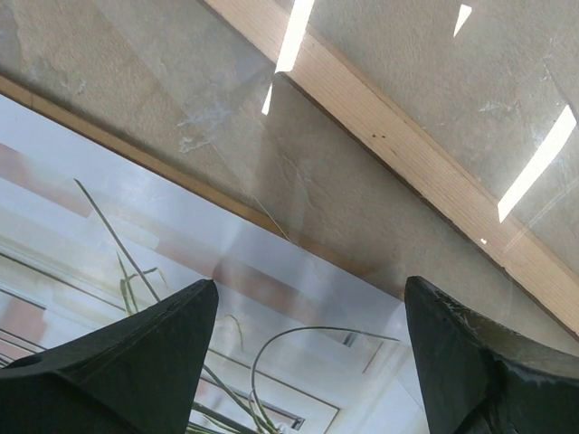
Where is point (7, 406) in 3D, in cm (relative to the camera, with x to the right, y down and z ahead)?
(-3.7, 2.5, 5.5)

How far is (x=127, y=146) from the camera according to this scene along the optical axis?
0.15 meters

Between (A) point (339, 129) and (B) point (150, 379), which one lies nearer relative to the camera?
(B) point (150, 379)

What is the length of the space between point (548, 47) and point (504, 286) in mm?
97

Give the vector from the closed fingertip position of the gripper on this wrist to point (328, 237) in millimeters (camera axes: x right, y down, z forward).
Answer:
(8, -18, 8)

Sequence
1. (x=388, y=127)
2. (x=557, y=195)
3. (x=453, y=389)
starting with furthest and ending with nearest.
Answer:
(x=557, y=195) → (x=388, y=127) → (x=453, y=389)

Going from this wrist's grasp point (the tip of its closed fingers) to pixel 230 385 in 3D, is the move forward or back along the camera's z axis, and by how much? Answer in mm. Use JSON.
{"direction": "forward", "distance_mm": 19}

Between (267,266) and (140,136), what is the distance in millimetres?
68

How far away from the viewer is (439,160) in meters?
0.13

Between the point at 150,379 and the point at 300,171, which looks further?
the point at 300,171

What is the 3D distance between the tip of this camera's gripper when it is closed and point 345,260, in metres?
0.02

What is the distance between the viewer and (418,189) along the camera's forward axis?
0.13m

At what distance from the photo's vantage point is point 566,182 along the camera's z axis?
0.487ft

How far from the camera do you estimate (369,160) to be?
0.491 feet

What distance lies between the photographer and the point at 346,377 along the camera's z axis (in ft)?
0.54

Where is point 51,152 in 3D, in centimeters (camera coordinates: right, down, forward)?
(-8.6, -2.3, 15.0)

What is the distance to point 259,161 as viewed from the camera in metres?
0.15

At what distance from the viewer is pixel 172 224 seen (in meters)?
0.15

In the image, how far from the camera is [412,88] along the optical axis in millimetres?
144

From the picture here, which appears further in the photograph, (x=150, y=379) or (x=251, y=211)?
(x=251, y=211)

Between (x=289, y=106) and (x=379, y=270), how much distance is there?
0.245 feet

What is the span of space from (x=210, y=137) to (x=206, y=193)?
21 millimetres

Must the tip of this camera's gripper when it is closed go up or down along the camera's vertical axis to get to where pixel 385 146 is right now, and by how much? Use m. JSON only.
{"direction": "up", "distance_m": 0.050}

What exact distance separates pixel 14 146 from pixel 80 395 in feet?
0.38

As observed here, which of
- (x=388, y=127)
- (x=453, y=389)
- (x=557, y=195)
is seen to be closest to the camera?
(x=453, y=389)

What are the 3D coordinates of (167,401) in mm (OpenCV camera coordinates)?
(-32, 49, 105)

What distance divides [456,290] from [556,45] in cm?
10.4
